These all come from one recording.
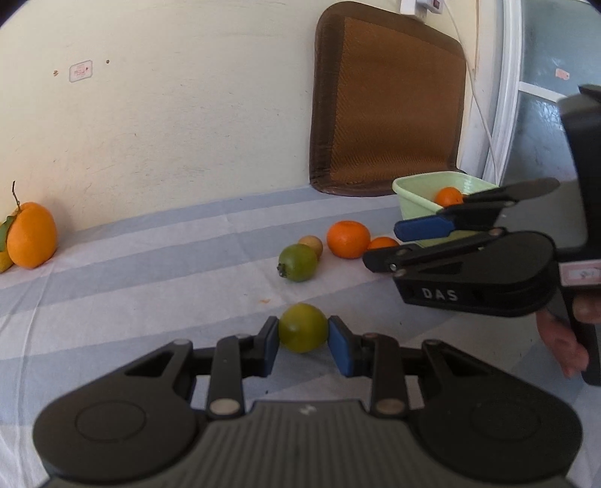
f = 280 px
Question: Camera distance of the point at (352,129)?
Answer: 0.411 m or so.

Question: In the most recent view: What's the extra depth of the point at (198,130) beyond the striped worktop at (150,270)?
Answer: Close to 0.102 m.

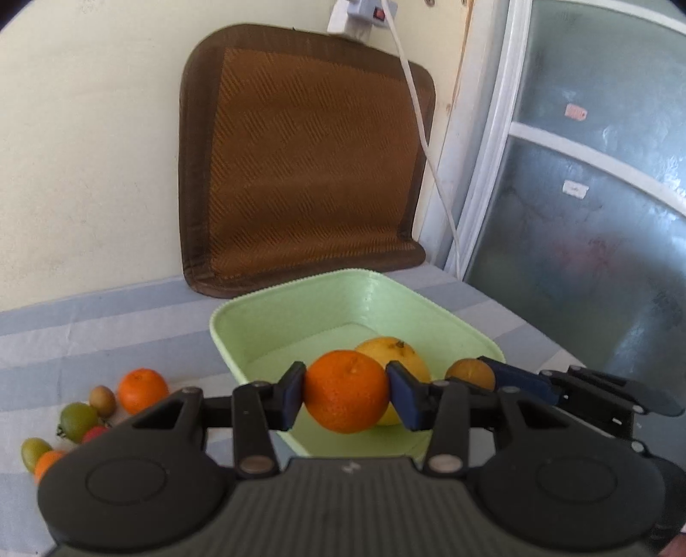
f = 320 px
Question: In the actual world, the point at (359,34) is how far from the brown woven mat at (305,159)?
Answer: I'd say 0.183 m.

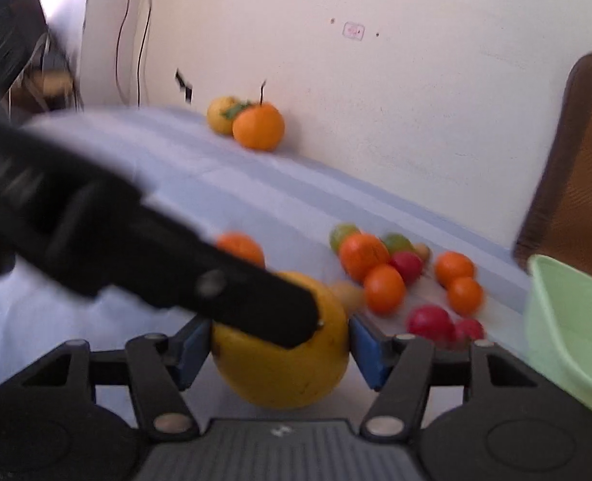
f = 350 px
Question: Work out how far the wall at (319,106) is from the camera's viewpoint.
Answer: Approximately 0.558 m.

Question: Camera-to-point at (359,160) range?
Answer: Roughly 0.554 m from the viewpoint.

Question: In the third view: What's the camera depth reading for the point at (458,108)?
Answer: Looks like 0.439 m.

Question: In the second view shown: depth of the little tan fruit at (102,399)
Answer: About 0.165 m.

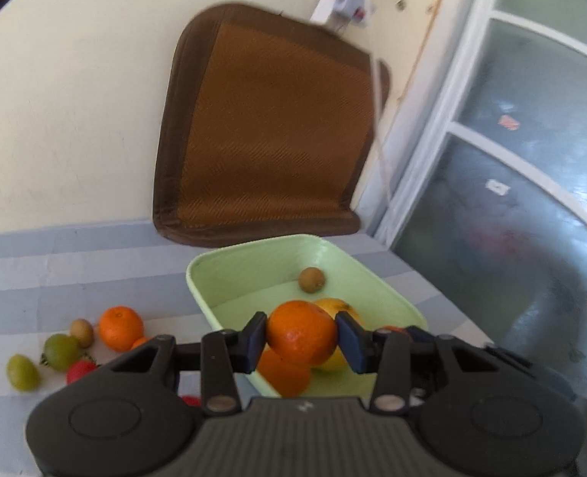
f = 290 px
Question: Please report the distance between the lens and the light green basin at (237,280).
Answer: Approximately 0.273 m.

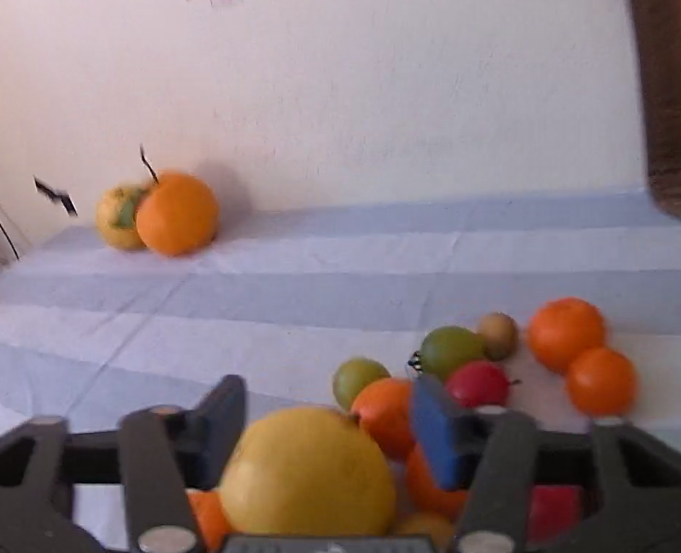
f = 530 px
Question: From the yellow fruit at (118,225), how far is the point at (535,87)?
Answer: Looks like 0.403 m.

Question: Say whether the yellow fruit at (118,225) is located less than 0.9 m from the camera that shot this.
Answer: Yes.

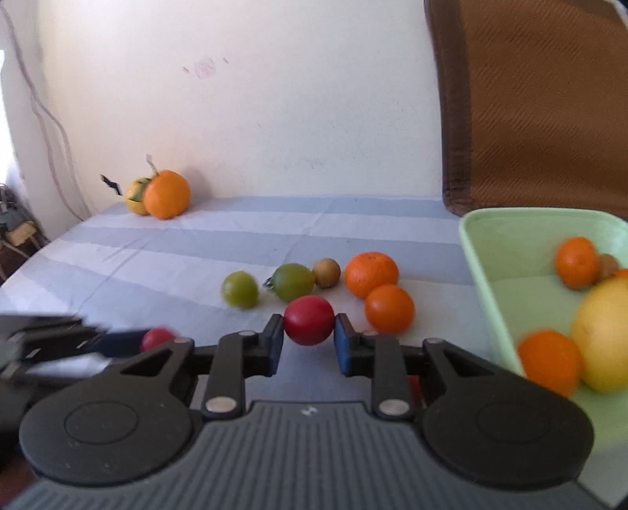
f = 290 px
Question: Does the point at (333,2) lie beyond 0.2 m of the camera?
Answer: Yes.

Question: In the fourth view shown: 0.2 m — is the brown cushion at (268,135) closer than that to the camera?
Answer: No.

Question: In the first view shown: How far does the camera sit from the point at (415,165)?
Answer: It's about 0.511 m away.

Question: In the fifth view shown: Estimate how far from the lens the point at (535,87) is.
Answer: I'd say 0.383 m.

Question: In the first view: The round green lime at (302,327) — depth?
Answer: Its depth is about 0.140 m.

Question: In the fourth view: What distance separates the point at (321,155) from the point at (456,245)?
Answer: Roughly 0.306 m.

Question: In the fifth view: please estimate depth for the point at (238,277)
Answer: Roughly 0.427 m.

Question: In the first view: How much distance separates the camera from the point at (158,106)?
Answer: Approximately 0.284 m.

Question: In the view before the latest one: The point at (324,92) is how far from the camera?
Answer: Looks like 0.449 m.

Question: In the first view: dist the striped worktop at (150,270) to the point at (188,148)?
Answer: About 0.194 m apart.

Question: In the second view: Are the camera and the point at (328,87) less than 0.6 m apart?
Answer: Yes.

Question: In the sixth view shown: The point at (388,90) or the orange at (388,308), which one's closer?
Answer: The orange at (388,308), I think.

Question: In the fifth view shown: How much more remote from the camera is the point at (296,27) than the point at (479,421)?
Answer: Just about 0.325 m.

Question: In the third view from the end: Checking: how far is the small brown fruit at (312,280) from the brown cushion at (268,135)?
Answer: Just about 0.218 m.

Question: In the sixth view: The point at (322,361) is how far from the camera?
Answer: 0.169 m or so.

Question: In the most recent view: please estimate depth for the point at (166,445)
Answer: Looks like 0.041 m.

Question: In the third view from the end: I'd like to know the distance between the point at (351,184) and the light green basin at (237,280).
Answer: Approximately 0.373 m.

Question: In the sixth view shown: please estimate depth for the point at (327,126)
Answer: It's about 0.366 m away.

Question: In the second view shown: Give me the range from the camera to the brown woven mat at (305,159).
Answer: The brown woven mat at (305,159) sits about 0.376 m away.

